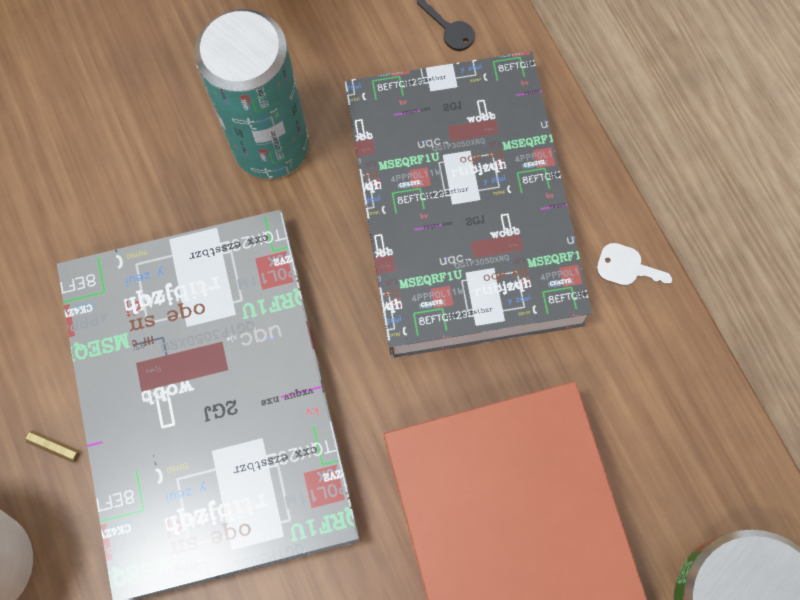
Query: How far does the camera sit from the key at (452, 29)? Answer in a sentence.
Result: Seen from the camera, the key at (452, 29) lies at a depth of 0.750 m.
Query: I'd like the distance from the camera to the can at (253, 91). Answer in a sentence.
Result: The can at (253, 91) is at a depth of 0.601 m.
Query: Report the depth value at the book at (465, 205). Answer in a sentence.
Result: The book at (465, 205) appears at a camera distance of 0.683 m.
